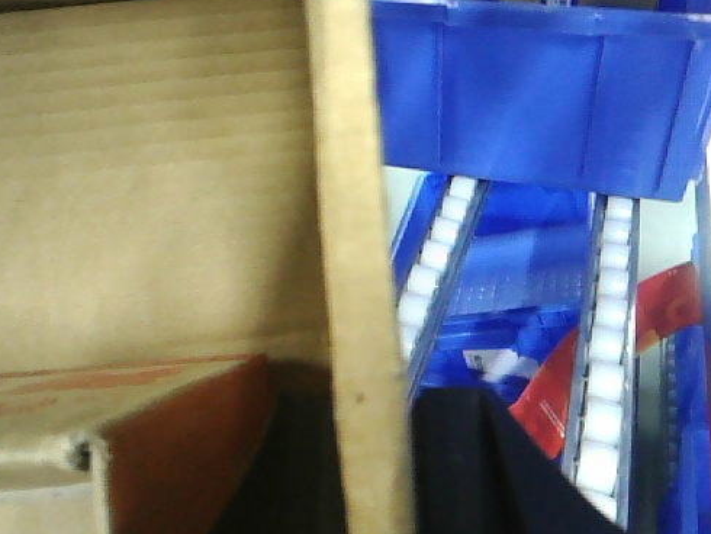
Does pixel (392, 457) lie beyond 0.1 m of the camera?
no
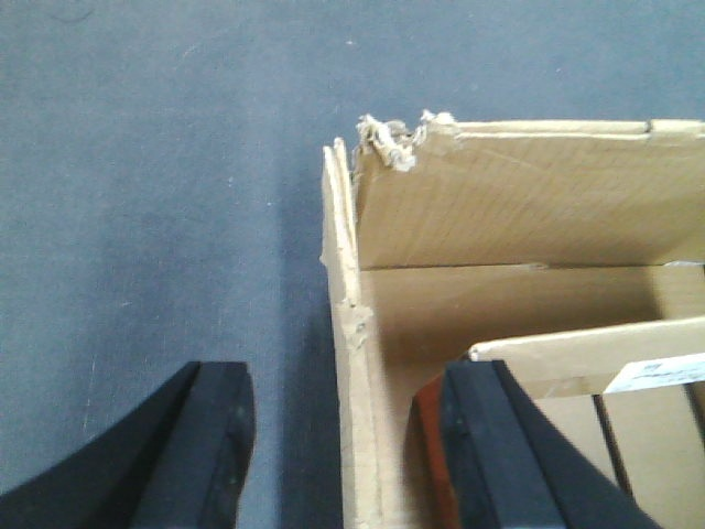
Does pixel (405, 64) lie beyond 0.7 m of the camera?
no
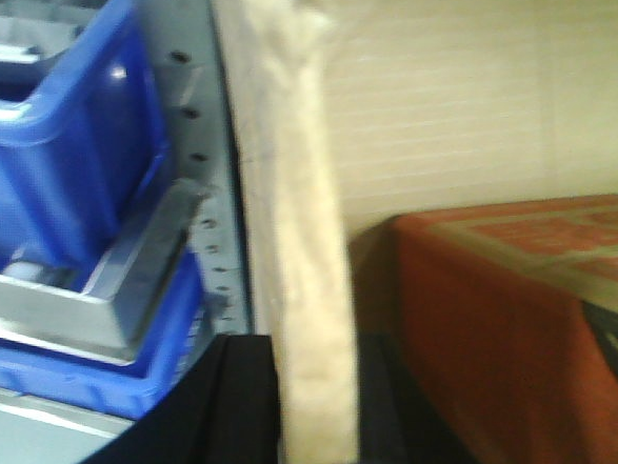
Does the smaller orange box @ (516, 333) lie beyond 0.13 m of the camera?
yes
